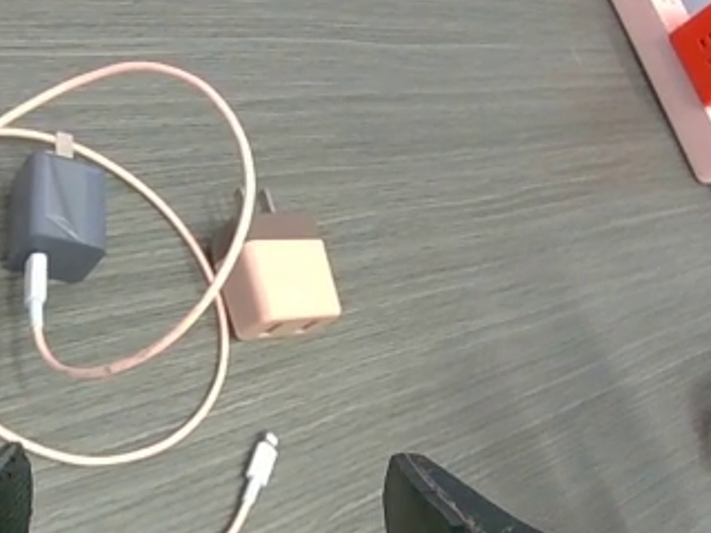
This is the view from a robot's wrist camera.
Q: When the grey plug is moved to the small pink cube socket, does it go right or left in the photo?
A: right
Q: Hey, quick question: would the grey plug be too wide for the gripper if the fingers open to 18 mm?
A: yes
